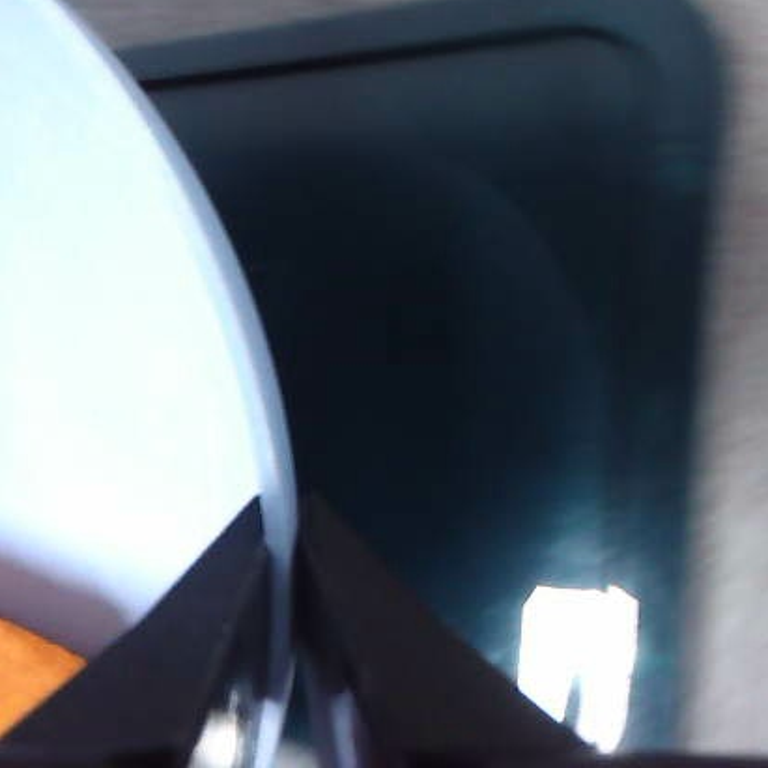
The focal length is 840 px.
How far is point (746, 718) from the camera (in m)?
0.15
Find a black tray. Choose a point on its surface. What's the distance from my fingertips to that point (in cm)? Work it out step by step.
Where the fingertips would meet: at (288, 519), depth ≈ 12.3 cm
Black tray: at (460, 187), depth ≈ 18.2 cm
Forward = object depth − fingertip depth = 18.2 − 12.3 = 5.9 cm
Right of the fingertips ≈ 3.7 cm
Down from the fingertips ≈ -5.8 cm
Distance = √(forward² + right² + down²) = √(5.9² + 3.7² + (-5.8)²) = 9.1 cm
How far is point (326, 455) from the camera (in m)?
0.20
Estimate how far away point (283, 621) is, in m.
0.11
